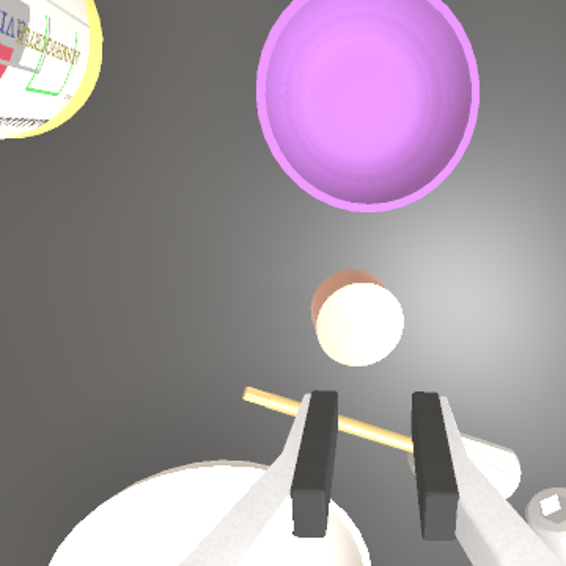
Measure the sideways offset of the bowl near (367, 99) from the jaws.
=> Left: 4 mm
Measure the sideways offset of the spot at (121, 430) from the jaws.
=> Left: 104 mm
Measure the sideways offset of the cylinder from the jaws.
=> Left: 7 mm
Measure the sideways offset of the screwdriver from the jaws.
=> Right: 47 mm
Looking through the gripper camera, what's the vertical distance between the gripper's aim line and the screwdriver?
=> Down: 65 mm
